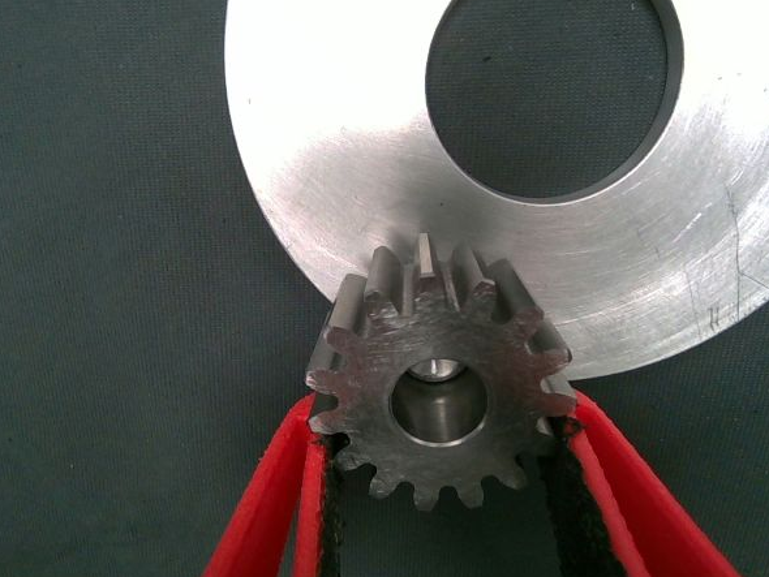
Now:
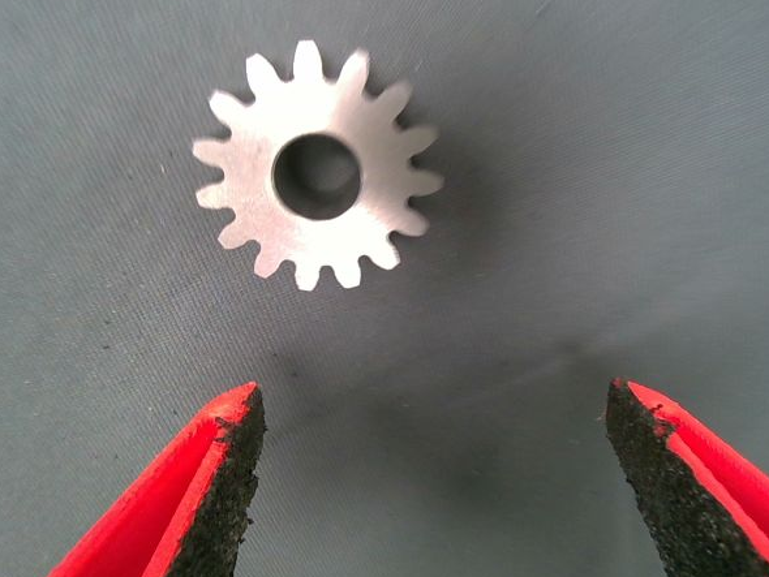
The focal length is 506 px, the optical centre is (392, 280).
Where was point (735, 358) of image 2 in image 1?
out of view
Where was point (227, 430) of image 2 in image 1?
on the gripper
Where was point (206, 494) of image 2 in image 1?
on the gripper
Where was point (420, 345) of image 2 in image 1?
out of view
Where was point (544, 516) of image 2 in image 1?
out of view
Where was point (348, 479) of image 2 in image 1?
out of view
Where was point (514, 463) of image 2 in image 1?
out of view
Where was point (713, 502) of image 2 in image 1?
on the gripper
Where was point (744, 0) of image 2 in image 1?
out of view
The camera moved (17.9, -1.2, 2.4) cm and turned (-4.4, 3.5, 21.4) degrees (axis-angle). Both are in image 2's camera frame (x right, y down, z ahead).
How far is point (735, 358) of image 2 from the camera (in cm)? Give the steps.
Match in image 1: out of view, so can't triangulate
Depth ≈ 13.4 cm
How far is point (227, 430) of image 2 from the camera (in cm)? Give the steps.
Match in image 1: it moves with the camera, so can't triangulate
Depth ≈ 8.0 cm
